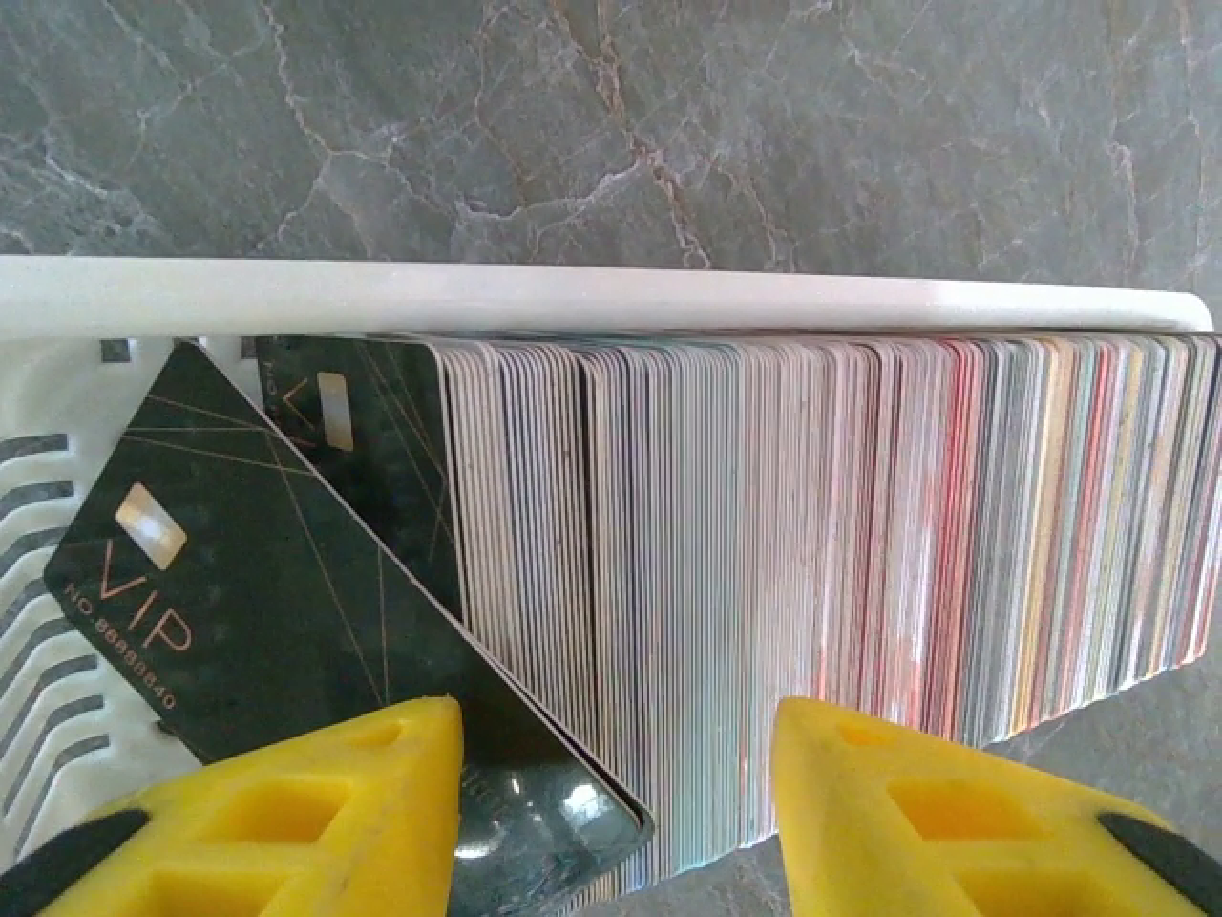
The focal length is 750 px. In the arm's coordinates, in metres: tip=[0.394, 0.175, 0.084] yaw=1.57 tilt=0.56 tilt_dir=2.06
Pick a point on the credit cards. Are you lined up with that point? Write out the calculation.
Credit cards: pixel (802, 518)
Going straight down, the gripper lands at: (585, 695)
Gap right in the picture ≈ 0.037 m
Gap up in the picture ≈ 0.020 m
Picture right, in the arm's axes = (cos(yaw), sin(yaw)) = (cos(1.57), sin(1.57)) = (0.001, 1.000)
Picture up, in the arm's axes = (-sin(yaw), cos(yaw)) = (-1.000, 0.001)
Move = gap right × picture right + gap up × picture up = 0.037 × (0.001, 1.000) + 0.020 × (-1.000, 0.001) = (-0.020, 0.037) m
New position = tip + move = (0.394, 0.175) + (-0.020, 0.037) = (0.374, 0.212) m
Distance to move = √((-0.020)² + 0.037²) = 0.042 m
Lined up (within 0.02 m)? 0.042 ≥ 0.02, so no
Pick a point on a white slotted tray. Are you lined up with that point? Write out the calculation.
White slotted tray: pixel (575, 295)
Going straight down, the gripper lands at: (585, 695)
Gap right in the picture ≈ 0.006 m
Gap up in the picture ≈ 0.054 m
Picture right, in the arm's axes = (cos(yaw), sin(yaw)) = (cos(1.57), sin(1.57)) = (0.001, 1.000)
Picture up, in the arm's axes = (-sin(yaw), cos(yaw)) = (-1.000, 0.001)
Move = gap right × picture right + gap up × picture up = 0.006 × (0.001, 1.000) + 0.054 × (-1.000, 0.001) = (-0.054, 0.006) m
New position = tip + move = (0.394, 0.175) + (-0.054, 0.006) = (0.340, 0.181) m
Distance to move = √((-0.054)² + 0.006²) = 0.054 m
Lined up (within 0.02 m)? 0.054 ≥ 0.02, so no
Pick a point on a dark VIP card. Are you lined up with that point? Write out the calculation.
Dark VIP card: pixel (251, 575)
Going straight down, the gripper lands at: (585, 695)
Gap right in the picture ≈ -0.039 m
Gap up in the picture ≈ 0.018 m
Picture right, in the arm's axes = (cos(yaw), sin(yaw)) = (cos(1.57), sin(1.57)) = (0.001, 1.000)
Picture up, in the arm's axes = (-sin(yaw), cos(yaw)) = (-1.000, 0.001)
Move = gap right × picture right + gap up × picture up = -0.039 × (0.001, 1.000) + 0.018 × (-1.000, 0.001) = (-0.018, -0.039) m
New position = tip + move = (0.394, 0.175) + (-0.018, -0.039) = (0.376, 0.136) m
Distance to move = √((-0.018)² + (-0.039)²) = 0.043 m
Lined up (within 0.02 m)? 0.043 ≥ 0.02, so no
